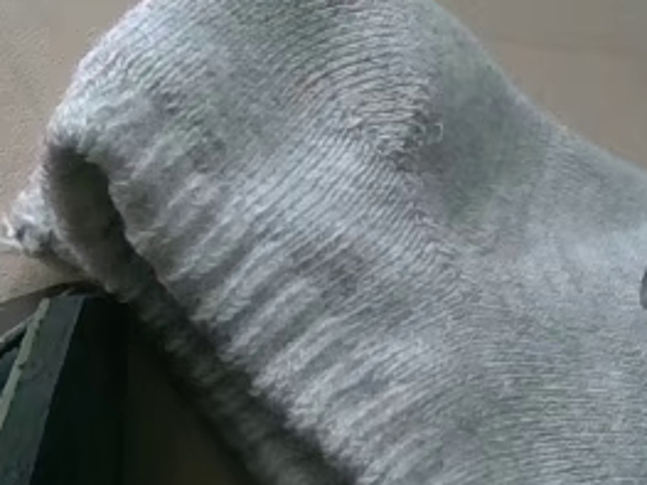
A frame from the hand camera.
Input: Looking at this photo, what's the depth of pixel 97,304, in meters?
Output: around 0.083 meters
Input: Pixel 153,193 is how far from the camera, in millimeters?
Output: around 87 millimeters
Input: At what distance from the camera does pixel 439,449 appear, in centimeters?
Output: around 8.8 centimeters
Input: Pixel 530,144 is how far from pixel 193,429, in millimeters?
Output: around 54 millimeters
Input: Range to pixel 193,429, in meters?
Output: around 0.106 meters
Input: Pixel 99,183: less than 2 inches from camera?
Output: no
